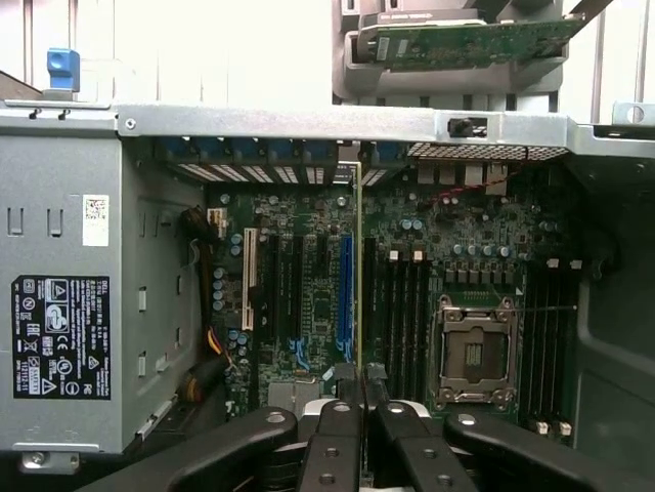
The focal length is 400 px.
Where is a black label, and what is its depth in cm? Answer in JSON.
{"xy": [60, 334], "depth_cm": 20.4}
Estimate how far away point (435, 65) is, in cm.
33.4
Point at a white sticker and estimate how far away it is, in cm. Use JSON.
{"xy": [95, 219], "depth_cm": 20.2}
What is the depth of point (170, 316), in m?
0.278
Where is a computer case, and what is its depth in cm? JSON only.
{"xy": [155, 134], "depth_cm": 19.6}
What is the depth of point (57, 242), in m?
0.202
